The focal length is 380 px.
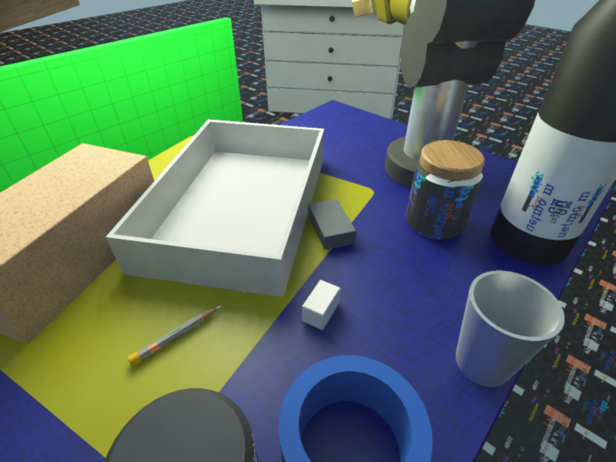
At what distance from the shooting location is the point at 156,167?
1.972ft

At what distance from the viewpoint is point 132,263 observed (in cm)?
41.4

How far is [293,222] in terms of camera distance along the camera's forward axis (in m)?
0.41

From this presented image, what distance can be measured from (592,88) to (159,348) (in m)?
0.44

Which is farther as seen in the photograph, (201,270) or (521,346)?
(201,270)

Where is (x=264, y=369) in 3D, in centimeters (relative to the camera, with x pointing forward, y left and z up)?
(34.2, 3.9, -12.3)

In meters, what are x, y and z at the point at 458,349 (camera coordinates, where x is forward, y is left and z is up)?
(0.339, -0.133, -0.104)

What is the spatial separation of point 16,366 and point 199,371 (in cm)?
16.5

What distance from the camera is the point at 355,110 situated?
30.09 inches

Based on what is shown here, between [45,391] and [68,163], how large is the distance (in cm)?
25.0

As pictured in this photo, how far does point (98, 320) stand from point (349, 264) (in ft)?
0.88

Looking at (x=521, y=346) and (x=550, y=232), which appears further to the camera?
(x=550, y=232)

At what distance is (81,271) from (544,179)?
0.48 metres

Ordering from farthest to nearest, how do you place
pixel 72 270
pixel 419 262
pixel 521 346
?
pixel 419 262 → pixel 72 270 → pixel 521 346

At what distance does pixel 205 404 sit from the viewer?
8.18 inches

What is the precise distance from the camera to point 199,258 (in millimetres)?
388

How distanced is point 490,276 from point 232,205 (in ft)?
1.09

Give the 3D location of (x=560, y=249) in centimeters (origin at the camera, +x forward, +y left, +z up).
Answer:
(42.3, -27.8, -2.1)

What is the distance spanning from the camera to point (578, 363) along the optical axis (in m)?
1.02

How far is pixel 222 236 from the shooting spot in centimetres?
47.3

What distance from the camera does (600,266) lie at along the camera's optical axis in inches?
51.16

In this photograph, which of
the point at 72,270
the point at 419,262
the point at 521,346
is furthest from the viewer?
the point at 419,262
